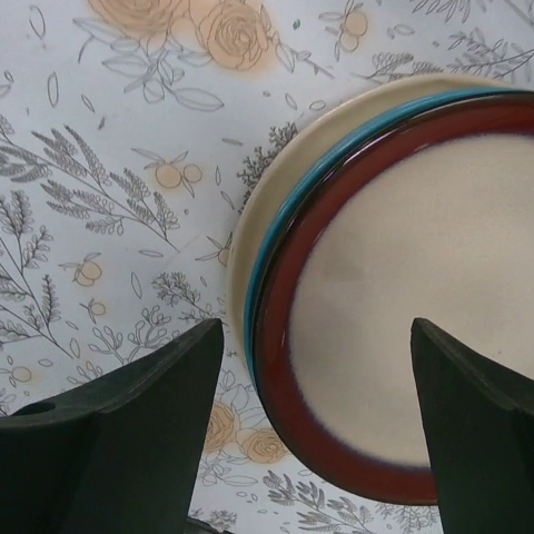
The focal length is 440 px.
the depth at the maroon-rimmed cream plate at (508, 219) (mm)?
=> 189 millimeters
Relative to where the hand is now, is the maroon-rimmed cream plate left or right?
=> right
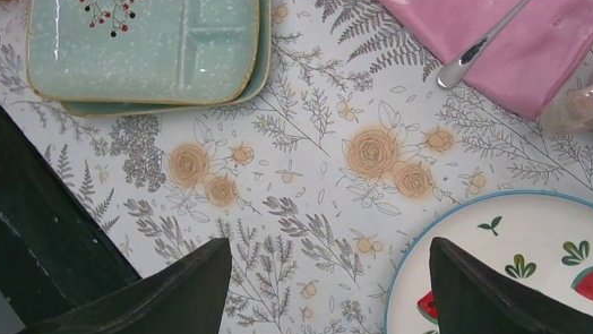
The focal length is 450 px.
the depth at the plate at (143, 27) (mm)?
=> 399 millimeters
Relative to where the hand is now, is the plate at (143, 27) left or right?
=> left
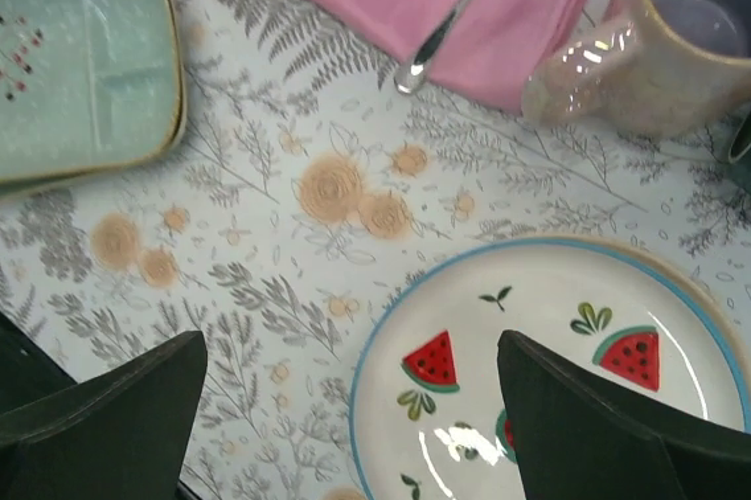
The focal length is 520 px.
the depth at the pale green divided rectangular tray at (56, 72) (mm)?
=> 368 millimeters
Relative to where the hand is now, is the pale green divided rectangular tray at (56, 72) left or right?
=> left
